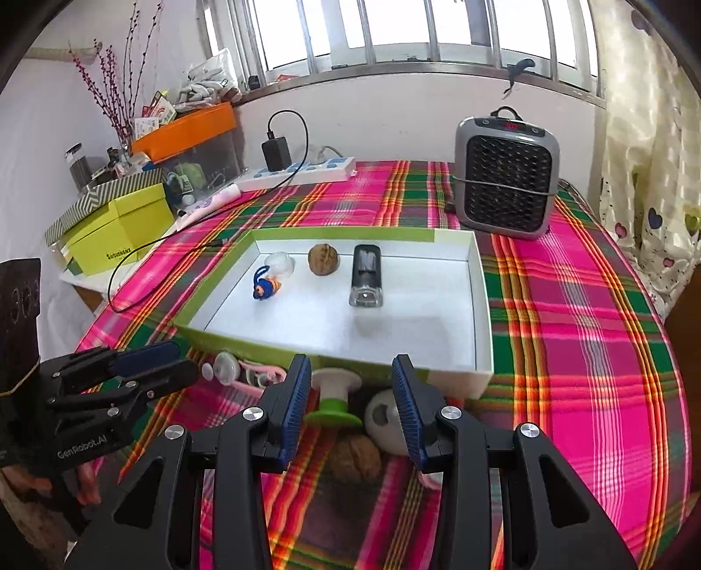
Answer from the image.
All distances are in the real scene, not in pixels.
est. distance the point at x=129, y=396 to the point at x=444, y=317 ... 22.2 centimeters.
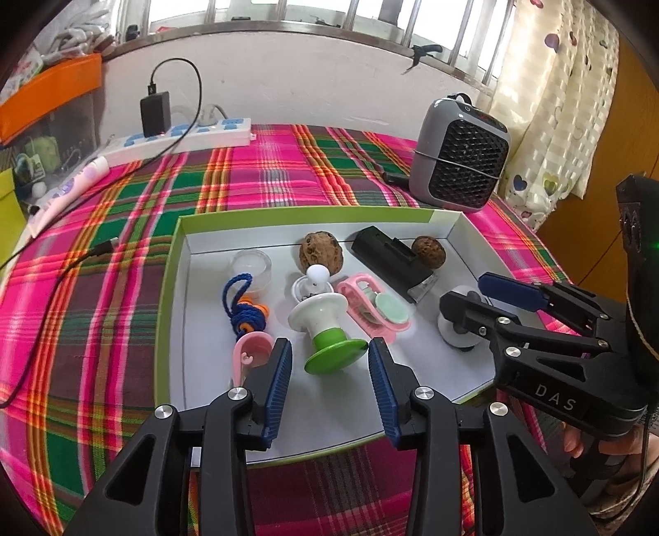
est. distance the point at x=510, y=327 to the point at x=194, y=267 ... 19.7 centimeters.
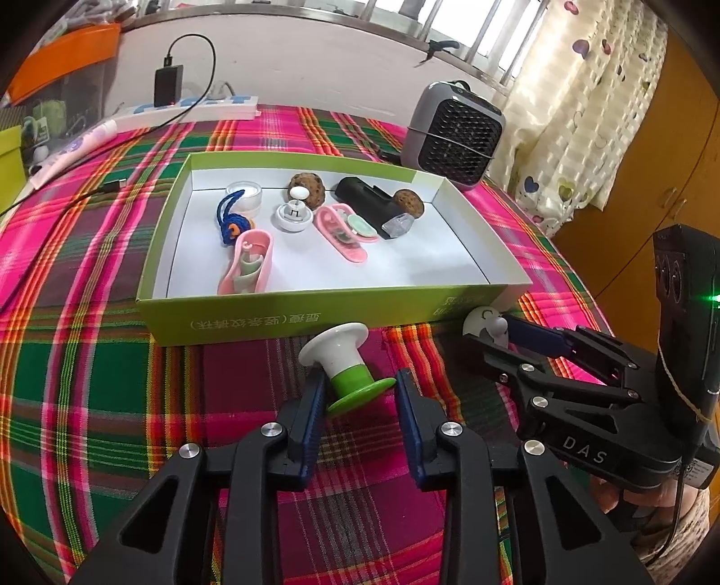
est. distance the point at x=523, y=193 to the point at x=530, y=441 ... 81.0 centimeters.
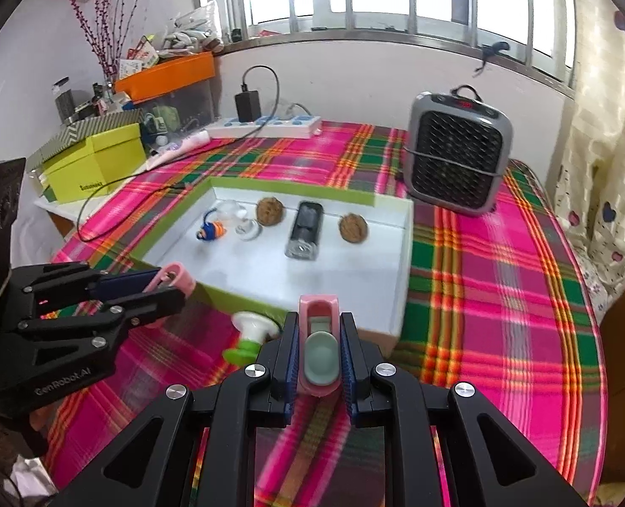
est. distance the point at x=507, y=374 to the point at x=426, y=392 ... 14.0 centimeters.
